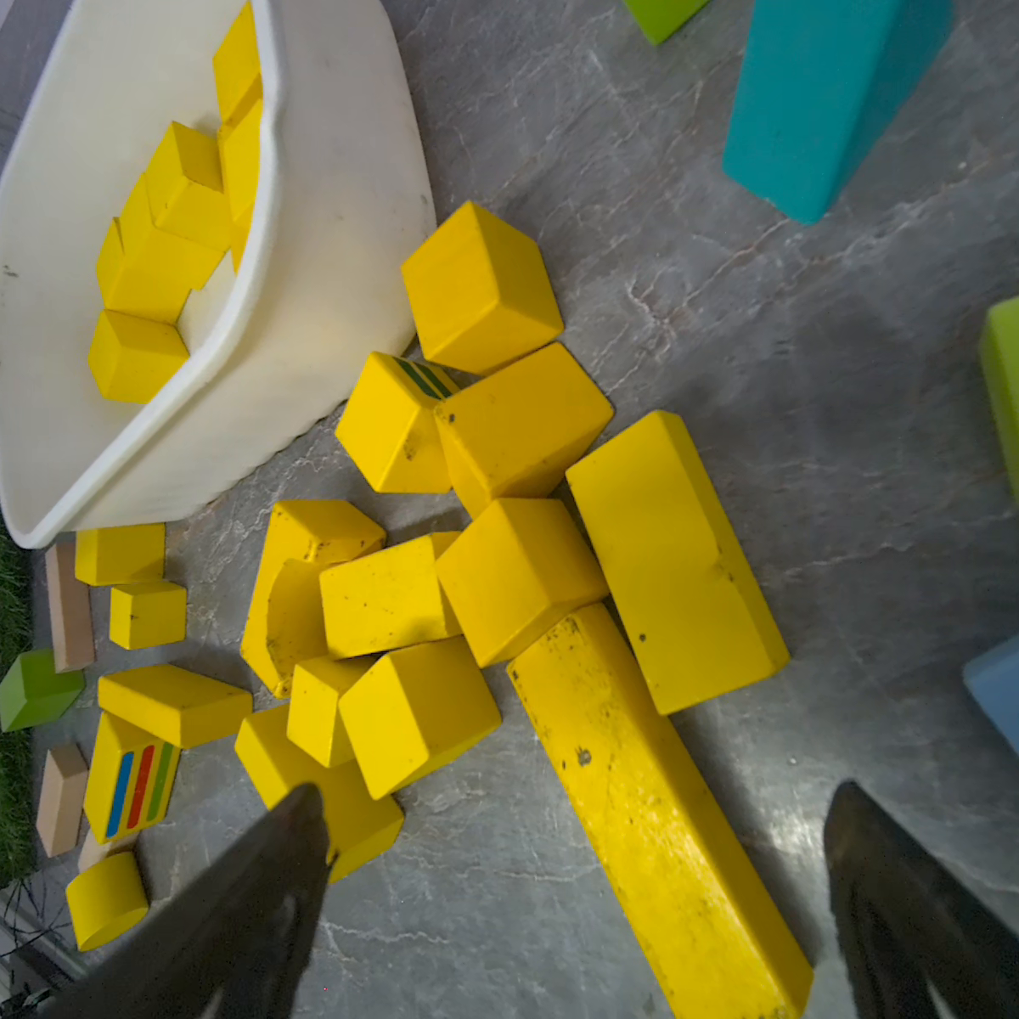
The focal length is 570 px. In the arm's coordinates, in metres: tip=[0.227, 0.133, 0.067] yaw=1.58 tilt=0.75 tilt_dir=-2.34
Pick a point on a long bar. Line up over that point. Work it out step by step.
Long bar: at (651, 829)
Where the gripper would land: (700, 722)
Error right in the image ≈ -0.006 m
Error up in the image ≈ -0.020 m
Image right, in the arm's axes = (cos(yaw), sin(yaw)) = (cos(1.58), sin(1.58)) = (-0.009, 1.000)
Image up, in the arm's axes = (-sin(yaw), cos(yaw)) = (-1.000, -0.009)
Move = error right × image right + error up × image up = -0.006 × (-0.009, 1.000) + (-0.020) × (-1.000, -0.009) = (0.020, -0.006) m
Goal = tip + move = (0.227, 0.133) + (0.020, -0.006) = (0.247, 0.127) m
Length of the move = √(0.020² + (-0.006)²) = 0.021 m
Lined up already (within 0.02 m)? 0.021 ≥ 0.02, so no
